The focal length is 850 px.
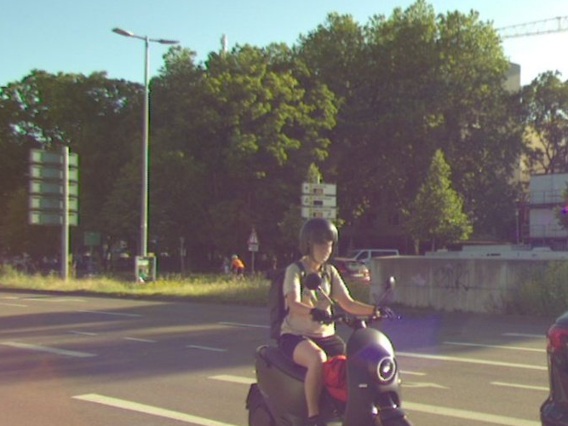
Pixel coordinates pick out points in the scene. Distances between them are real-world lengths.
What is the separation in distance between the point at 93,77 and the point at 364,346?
263 feet

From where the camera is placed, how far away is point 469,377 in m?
9.36

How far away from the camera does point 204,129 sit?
63670 millimetres

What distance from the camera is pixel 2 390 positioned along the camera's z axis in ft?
33.1

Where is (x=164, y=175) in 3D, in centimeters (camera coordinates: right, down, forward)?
(-793, -249, 6296)

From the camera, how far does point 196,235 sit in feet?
255

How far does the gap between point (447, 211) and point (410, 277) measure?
22.7m

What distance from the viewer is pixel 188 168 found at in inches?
2436

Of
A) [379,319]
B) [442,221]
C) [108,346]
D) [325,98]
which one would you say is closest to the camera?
[379,319]

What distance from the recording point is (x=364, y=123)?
7839cm

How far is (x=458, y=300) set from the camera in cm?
1679

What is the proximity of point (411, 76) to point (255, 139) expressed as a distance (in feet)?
61.3

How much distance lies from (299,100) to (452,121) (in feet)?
60.7

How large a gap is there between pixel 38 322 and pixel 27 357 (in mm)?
7151

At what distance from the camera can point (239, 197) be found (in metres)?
67.6

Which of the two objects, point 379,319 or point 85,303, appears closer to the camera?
point 379,319

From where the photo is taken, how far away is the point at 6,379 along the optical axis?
11043 millimetres

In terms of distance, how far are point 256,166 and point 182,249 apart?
29.0 ft

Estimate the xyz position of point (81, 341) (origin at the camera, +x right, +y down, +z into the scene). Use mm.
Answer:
(-3288, 2107, 15361)

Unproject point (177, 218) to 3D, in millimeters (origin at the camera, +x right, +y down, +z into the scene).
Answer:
(-8012, 474, 70770)

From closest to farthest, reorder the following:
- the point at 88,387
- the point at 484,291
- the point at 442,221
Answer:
1. the point at 88,387
2. the point at 484,291
3. the point at 442,221

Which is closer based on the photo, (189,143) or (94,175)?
(189,143)

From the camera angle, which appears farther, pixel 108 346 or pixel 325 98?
pixel 325 98
